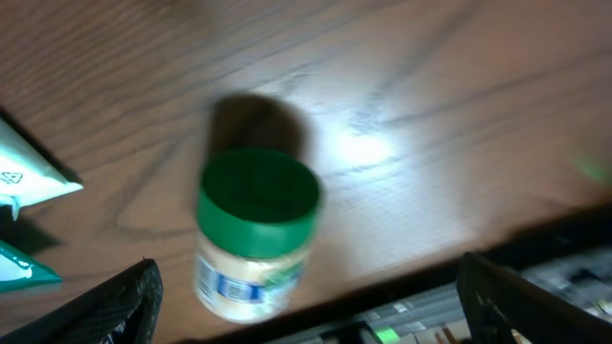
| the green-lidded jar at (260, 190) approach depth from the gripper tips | 6.1 cm. |
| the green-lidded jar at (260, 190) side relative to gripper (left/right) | Left. |
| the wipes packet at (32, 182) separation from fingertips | 18.0 cm. |
